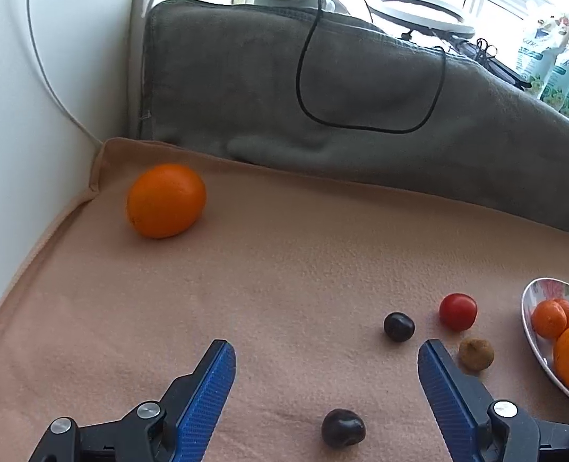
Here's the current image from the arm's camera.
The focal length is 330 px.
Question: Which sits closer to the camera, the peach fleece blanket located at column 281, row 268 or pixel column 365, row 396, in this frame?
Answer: Pixel column 365, row 396 is closer to the camera.

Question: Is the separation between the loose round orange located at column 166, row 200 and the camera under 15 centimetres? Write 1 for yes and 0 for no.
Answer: 0

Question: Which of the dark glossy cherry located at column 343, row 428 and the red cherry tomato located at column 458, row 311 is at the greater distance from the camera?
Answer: The red cherry tomato is further.

